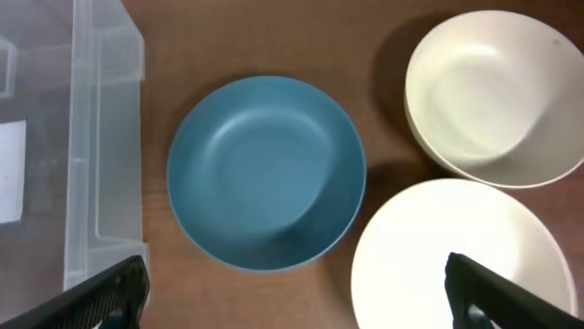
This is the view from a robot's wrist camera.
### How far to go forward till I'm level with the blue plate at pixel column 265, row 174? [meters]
Around 0.241 meters to go.

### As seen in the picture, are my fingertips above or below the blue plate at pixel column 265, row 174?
The fingertips appear below the blue plate at pixel column 265, row 174 in the picture.

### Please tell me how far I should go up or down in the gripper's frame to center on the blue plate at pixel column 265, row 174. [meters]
It's 0.085 meters down.

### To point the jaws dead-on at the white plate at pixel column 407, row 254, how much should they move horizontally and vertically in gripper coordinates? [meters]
It's 0.128 meters right and 0.153 meters down.

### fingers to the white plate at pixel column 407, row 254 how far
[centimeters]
Approximately 27.0 centimeters.

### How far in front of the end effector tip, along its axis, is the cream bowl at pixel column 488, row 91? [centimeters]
Estimated 30.1 centimeters.

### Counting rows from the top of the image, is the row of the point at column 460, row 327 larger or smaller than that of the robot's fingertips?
The row number is larger for the point at column 460, row 327.

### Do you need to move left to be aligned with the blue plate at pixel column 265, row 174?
yes

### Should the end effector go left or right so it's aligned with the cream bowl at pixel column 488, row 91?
For the cream bowl at pixel column 488, row 91, it's right.

